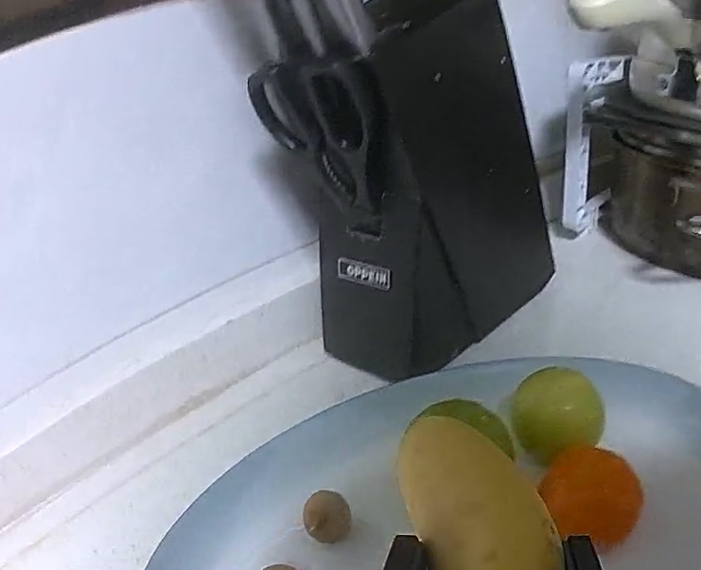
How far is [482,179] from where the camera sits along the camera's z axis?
33.6cm

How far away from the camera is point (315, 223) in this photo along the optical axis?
41.6 cm

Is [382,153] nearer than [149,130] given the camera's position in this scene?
Yes

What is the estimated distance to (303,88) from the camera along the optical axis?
0.281m

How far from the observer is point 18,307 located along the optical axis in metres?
0.299

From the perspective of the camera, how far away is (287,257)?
408 mm

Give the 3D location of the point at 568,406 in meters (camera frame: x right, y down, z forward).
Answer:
(0.101, 0.056, 0.254)

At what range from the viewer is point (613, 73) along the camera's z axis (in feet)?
1.548

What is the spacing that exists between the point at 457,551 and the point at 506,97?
0.292 metres

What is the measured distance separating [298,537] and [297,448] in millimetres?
48

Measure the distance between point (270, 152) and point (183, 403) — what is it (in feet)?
0.558

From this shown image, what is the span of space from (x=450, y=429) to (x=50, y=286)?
0.266 meters

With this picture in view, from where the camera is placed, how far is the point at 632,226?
18.36 inches

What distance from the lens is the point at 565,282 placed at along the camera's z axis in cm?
45.0

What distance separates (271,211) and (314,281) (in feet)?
0.197

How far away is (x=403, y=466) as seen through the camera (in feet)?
0.454

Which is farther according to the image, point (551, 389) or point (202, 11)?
point (202, 11)

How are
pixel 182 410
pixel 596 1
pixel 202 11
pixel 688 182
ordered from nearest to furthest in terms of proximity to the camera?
pixel 596 1
pixel 202 11
pixel 182 410
pixel 688 182

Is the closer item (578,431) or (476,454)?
(476,454)

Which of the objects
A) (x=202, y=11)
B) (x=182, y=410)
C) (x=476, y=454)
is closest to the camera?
(x=476, y=454)

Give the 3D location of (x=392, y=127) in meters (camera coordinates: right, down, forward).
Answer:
(0.017, -0.077, 0.278)

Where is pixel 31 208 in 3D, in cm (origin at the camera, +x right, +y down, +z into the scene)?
(-18.0, -5.0, 29.0)

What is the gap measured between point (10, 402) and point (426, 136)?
281 millimetres
